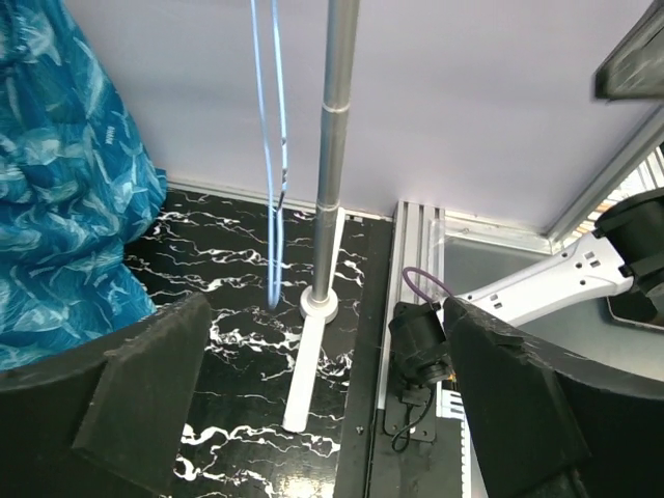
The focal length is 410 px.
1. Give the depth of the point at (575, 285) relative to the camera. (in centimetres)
41.7 cm from the camera.
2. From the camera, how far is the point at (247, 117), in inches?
Somewhere near 25.7 in.
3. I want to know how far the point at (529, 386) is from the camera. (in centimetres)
I'd estimate 8.5 cm.
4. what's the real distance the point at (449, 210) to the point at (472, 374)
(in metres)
I'd say 0.681 m.
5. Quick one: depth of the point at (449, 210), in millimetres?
Roughly 763 mm from the viewpoint.
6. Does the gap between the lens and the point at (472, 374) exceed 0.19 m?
no
